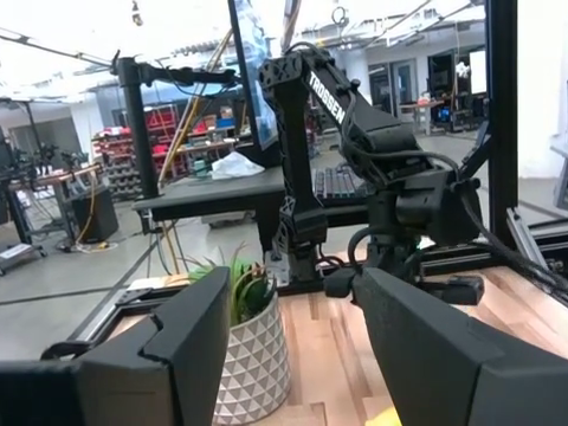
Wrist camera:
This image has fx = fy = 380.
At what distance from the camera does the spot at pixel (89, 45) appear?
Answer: 4.04 m
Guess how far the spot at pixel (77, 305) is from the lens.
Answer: 2.77 m
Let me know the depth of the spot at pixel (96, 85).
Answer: 4.60 m
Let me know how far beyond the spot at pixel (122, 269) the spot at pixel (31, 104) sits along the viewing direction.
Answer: 1.09 m
